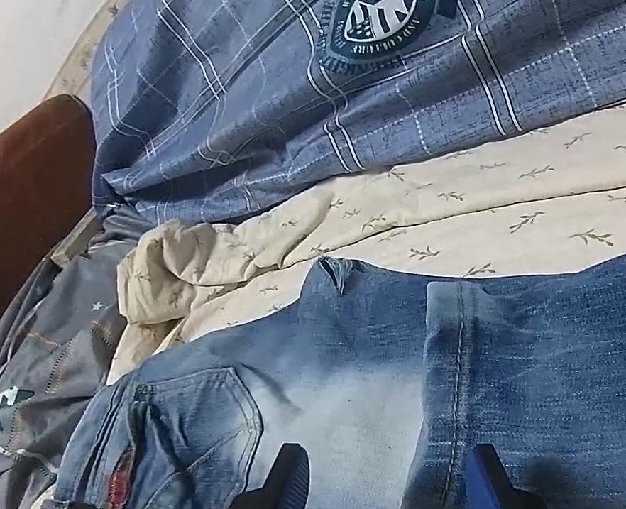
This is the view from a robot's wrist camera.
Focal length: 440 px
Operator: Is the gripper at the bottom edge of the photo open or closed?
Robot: The gripper is open.
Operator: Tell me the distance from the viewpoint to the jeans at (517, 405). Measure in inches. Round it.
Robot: Roughly 6 inches from the viewpoint.
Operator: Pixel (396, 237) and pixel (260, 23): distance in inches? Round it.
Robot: Approximately 12 inches.
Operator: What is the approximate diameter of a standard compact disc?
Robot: A standard compact disc is approximately 12 centimetres in diameter.
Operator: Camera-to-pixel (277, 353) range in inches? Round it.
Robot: About 10 inches.
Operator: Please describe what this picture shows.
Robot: The picture shows a pair of faded blue jeans lying on cream fabric with a leaf-sprig print, with blue plaid fabric behind them and the two dark fingers of a gripper at the bottom edge.
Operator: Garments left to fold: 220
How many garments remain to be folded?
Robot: 220 garments
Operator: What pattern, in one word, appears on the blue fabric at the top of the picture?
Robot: Plaid
